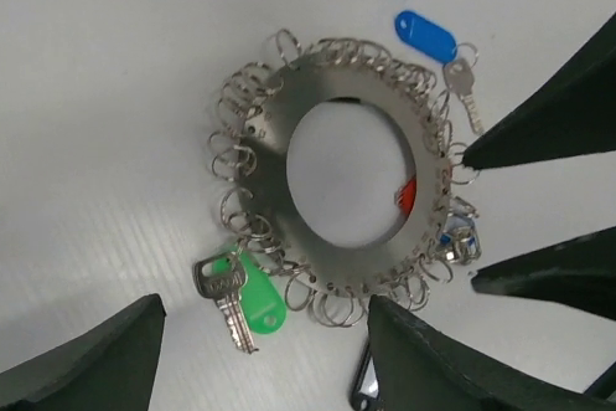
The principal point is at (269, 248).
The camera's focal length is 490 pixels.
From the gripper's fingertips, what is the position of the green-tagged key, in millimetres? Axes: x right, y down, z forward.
(-2, 10, 95)
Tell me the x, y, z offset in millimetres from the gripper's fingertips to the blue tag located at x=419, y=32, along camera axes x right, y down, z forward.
(95, -150, 150)
